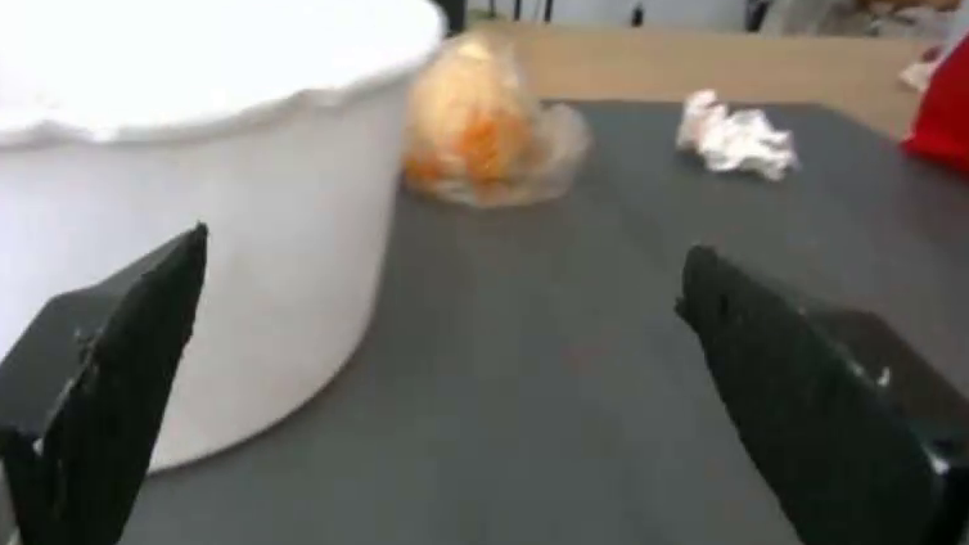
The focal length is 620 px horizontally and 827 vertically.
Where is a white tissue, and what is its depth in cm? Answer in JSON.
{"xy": [737, 139], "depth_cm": 39.0}
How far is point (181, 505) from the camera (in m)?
0.18
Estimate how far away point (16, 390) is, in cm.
8.1
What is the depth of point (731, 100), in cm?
53.7
